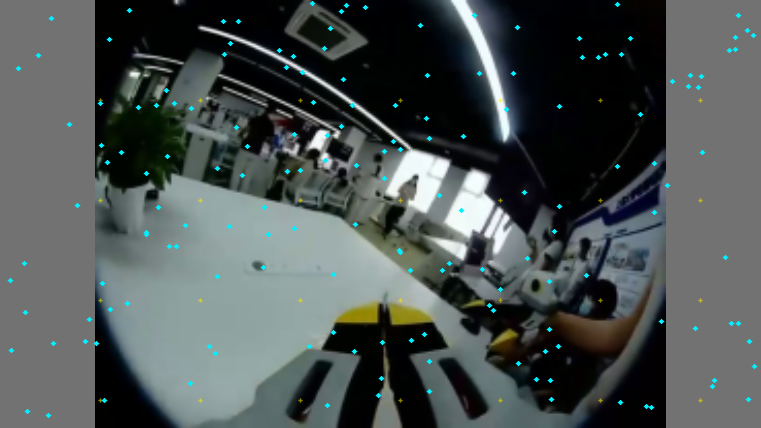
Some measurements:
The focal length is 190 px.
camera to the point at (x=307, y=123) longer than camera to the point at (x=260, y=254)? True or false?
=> True.
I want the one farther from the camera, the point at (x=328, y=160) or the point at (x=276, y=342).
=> The point at (x=328, y=160).
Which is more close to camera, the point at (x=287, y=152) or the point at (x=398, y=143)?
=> The point at (x=287, y=152).
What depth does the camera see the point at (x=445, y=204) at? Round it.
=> Approx. 17 ft.
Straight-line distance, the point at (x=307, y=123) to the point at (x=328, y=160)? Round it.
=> Approx. 3 ft.
